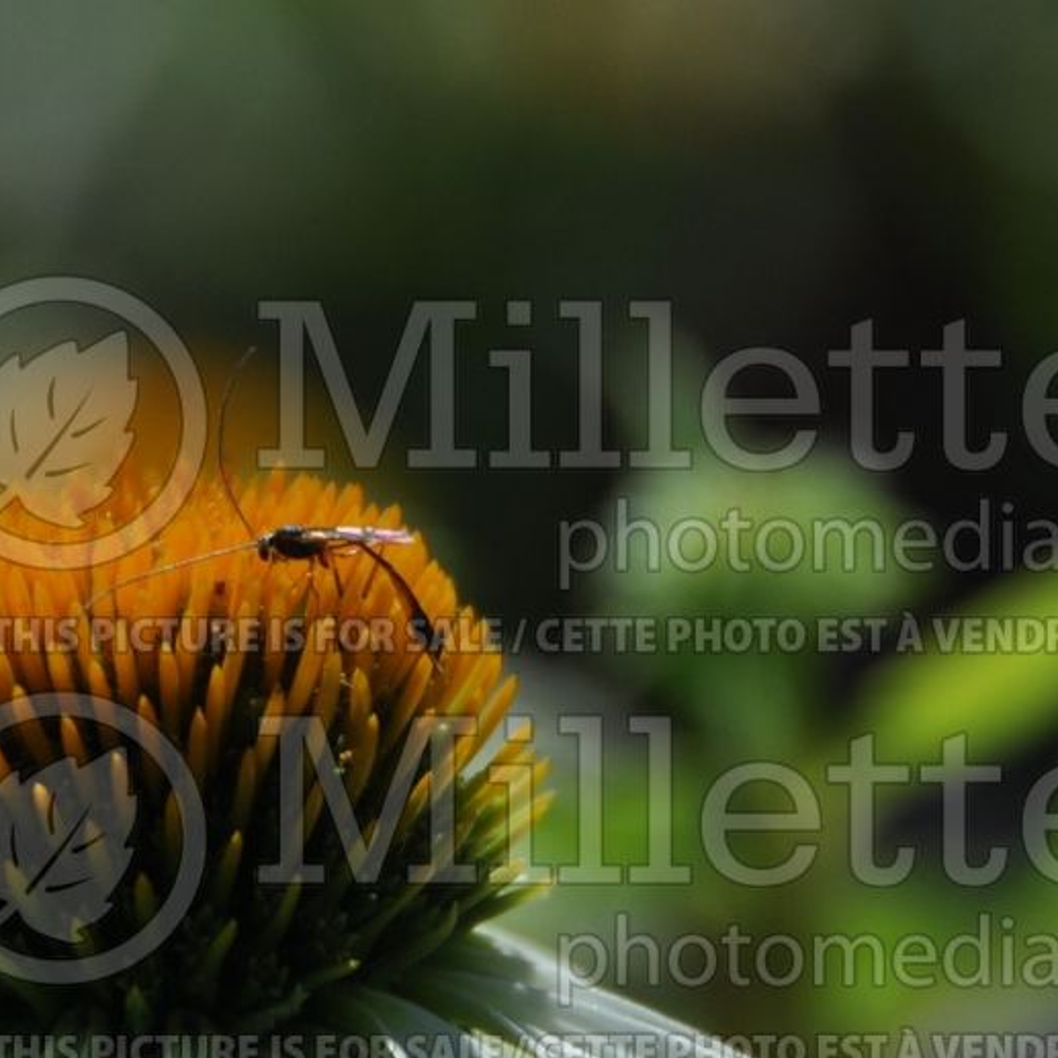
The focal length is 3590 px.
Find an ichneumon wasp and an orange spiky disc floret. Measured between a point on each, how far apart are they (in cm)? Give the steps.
Ichneumon wasp: at (299, 543), depth ≈ 15.6 cm
Orange spiky disc floret: at (183, 684), depth ≈ 15.5 cm
Offset across the image ≈ 0.8 cm
Depth offset = 15.6 - 15.5 = 0.1 cm
Total distance = √(offset across the image² + depth offset²) = √(0.8² + 0.1²) = 0.8 cm
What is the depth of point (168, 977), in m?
0.149
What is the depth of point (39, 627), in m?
0.155
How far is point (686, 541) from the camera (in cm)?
20.1
